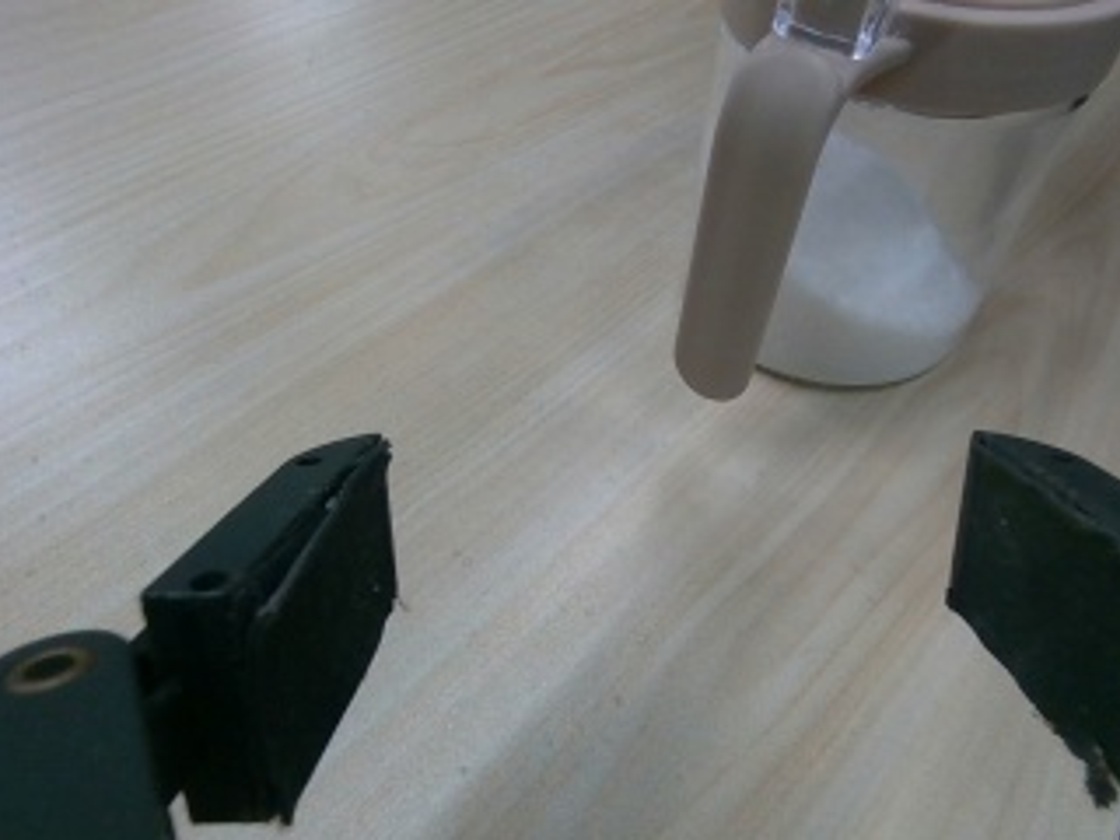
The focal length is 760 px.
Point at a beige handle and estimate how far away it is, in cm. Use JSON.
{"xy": [792, 82], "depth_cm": 11.7}
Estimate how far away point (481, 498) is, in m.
0.167
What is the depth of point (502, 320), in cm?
20.4
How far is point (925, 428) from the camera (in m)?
0.187
